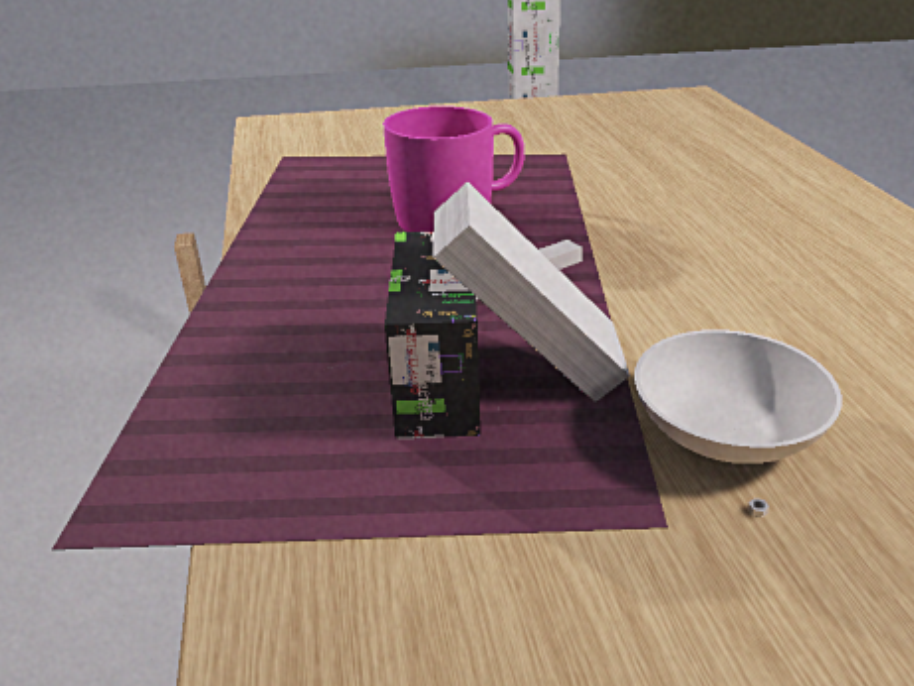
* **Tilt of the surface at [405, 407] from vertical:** 0°
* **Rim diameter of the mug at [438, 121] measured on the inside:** 3.7 inches
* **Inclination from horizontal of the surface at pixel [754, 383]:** 39°
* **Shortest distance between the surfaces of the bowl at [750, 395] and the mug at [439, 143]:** 11.0 inches
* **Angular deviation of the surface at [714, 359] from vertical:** 37°
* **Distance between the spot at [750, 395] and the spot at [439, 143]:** 13.7 inches
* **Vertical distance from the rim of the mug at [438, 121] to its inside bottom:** 3.6 inches
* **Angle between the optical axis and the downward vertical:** 58°
